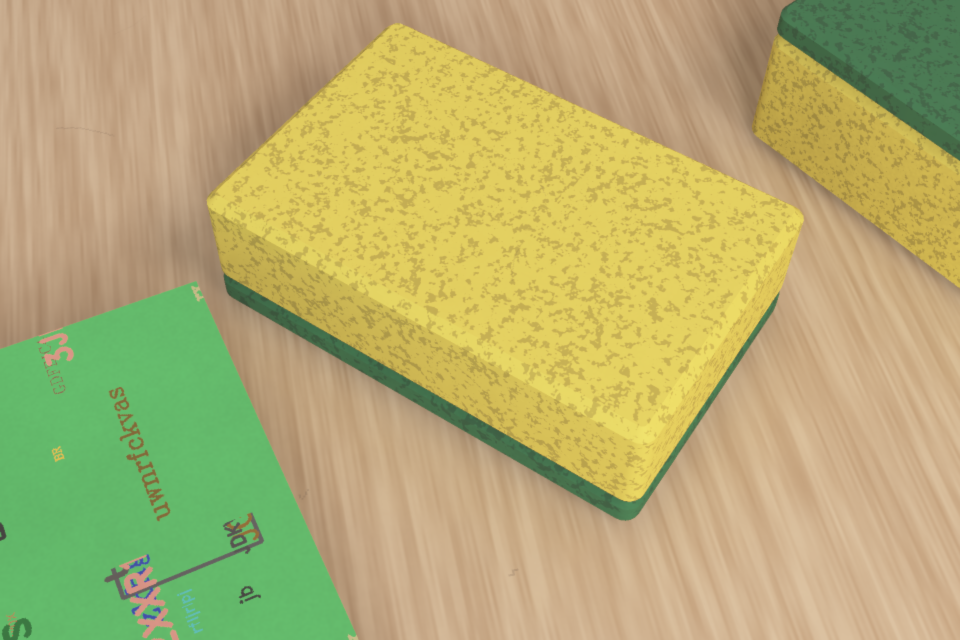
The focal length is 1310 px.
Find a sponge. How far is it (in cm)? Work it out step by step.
Pixel: (506, 261)
Edges: (407, 398), (575, 105)
Size in the image = √((575 - 407)² + (398 - 105)²) = 338 px
True size ≈ 6.5 cm
Depth = focal length · true size / size in the image = 1310 · 6.5 / 338 = 25.2 cm
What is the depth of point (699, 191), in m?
0.241
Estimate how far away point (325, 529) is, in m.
0.231
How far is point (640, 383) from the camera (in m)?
0.215
